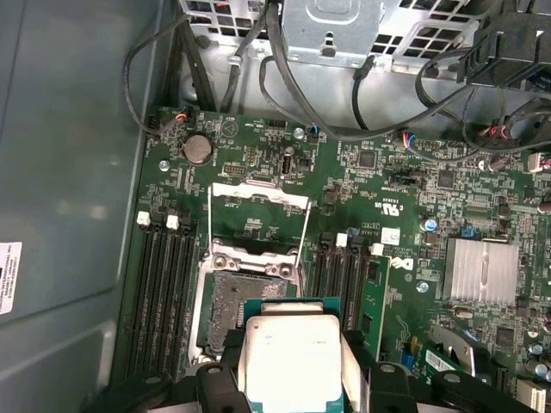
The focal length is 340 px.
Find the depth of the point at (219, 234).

roughly 24.6 cm

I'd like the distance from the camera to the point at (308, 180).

roughly 24.8 cm

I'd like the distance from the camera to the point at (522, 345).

roughly 23.7 cm

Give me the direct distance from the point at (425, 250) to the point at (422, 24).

roughly 15.2 cm

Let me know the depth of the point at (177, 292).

roughly 24.3 cm

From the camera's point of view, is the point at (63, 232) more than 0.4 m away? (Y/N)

N

